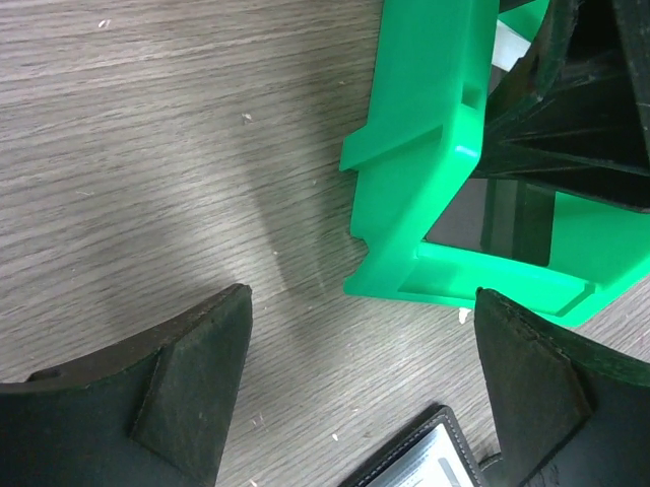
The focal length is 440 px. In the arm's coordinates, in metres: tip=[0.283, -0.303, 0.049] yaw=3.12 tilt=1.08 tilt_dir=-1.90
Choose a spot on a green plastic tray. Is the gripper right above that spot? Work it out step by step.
Green plastic tray: at (412, 152)
Spot straight below the gripper: (324, 299)
Offset right in the image ~ 0.006 m
Offset up in the image ~ 0.045 m
Image right, in the arm's axes = (cos(yaw), sin(yaw)) = (cos(3.12), sin(3.12)) = (-1.000, 0.022)
Image up, in the arm's axes = (-sin(yaw), cos(yaw)) = (-0.022, -1.000)
Move = offset right * image right + offset up * image up = 0.006 * (-1.000, 0.022) + 0.045 * (-0.022, -1.000) = (-0.007, -0.045) m
New position = tip + move = (0.283, -0.303) + (-0.007, -0.045) = (0.276, -0.348) m
Distance to move = sqrt((-0.007)**2 + (-0.045)**2) = 0.046 m
Lined up (within 0.02 m)? 0.046 >= 0.02, so no
